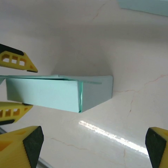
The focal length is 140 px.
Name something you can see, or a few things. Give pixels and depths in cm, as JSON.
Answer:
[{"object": "folded pale-green paper box", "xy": [61, 94], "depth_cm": 17.3}]

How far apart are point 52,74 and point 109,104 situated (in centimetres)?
15.0

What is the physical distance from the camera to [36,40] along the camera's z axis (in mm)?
350

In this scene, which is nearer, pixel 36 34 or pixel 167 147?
pixel 167 147

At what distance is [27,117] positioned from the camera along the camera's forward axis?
37.0 centimetres

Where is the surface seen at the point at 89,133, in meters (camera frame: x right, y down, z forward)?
(0.010, 0.099, 0.274)

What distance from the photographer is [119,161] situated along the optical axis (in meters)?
0.242

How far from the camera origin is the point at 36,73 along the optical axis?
35.1 centimetres

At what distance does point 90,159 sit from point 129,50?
8.75 inches

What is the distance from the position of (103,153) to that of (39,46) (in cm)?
28.1

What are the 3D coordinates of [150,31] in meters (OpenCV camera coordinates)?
(0.106, -0.084, 0.213)

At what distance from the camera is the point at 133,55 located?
0.227 metres

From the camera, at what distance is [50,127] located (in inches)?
12.91

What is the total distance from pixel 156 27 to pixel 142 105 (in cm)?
12.6

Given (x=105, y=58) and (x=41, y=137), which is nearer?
(x=41, y=137)

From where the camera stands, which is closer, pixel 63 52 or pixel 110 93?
pixel 110 93

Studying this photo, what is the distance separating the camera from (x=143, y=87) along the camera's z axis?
8.62 inches

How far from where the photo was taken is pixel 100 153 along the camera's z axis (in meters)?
0.260
